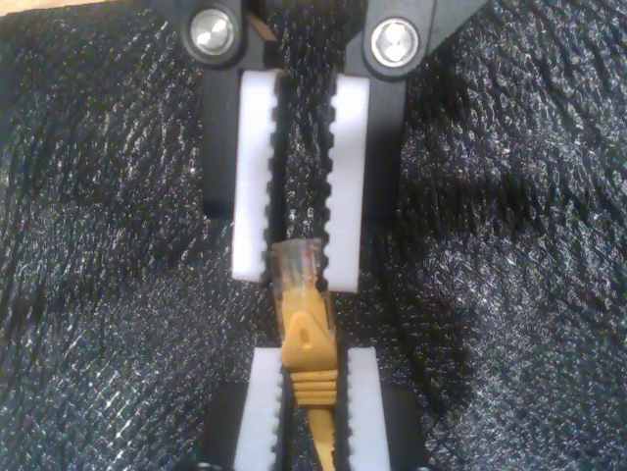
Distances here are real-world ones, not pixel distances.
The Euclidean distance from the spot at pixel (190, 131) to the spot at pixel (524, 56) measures 0.215 m.
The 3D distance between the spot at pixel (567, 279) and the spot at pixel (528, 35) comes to 0.150 m.
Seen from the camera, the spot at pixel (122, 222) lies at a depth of 0.393 m.
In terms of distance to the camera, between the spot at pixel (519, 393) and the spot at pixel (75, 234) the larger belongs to the spot at pixel (75, 234).
